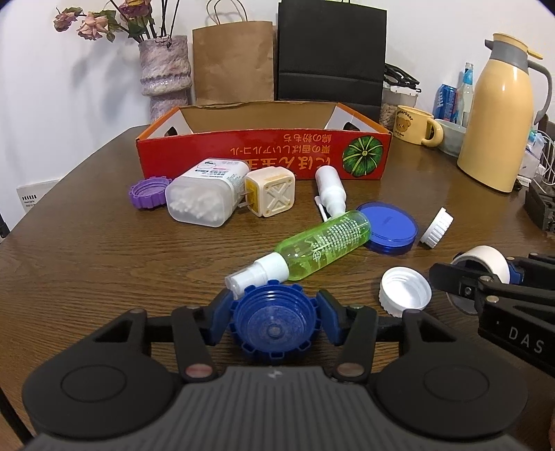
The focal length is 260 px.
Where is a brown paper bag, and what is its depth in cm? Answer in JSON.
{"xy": [232, 55], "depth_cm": 52.3}
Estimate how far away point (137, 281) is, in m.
0.19
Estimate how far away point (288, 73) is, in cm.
51.7
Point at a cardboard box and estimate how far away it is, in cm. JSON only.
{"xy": [301, 136], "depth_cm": 29.6}
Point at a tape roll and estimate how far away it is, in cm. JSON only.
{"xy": [488, 259], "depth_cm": 12.0}
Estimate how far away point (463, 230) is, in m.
0.26
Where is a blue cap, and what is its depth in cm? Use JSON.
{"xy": [274, 324], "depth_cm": 13.5}
